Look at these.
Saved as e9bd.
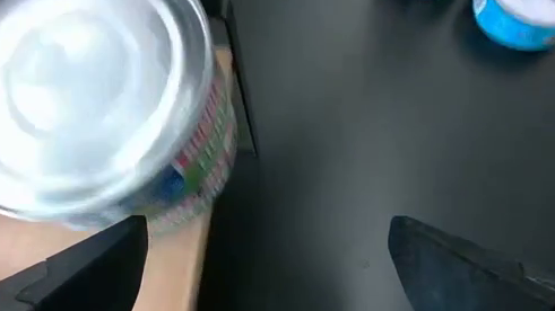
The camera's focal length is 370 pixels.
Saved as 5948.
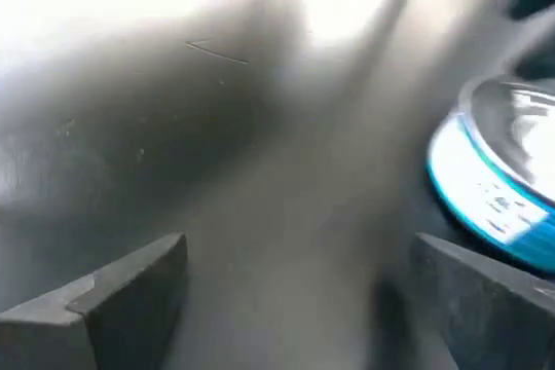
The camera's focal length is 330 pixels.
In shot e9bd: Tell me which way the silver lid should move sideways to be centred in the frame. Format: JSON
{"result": "right"}
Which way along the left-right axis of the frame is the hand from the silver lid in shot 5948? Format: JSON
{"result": "left"}
